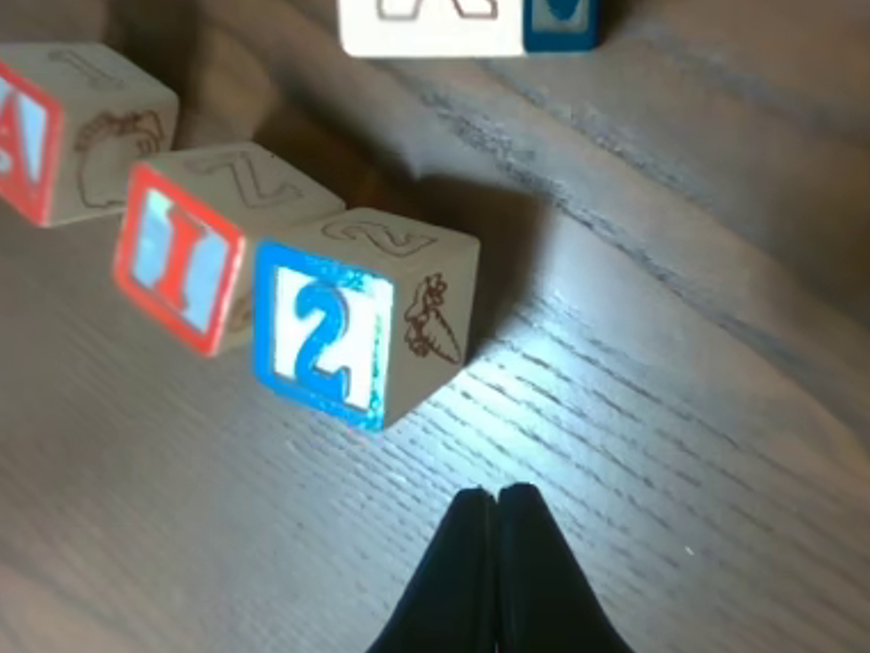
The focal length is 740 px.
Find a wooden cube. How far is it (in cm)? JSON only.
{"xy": [14, 135], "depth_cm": 15.4}
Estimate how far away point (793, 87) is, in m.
0.112
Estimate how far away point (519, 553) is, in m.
0.073
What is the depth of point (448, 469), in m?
0.163
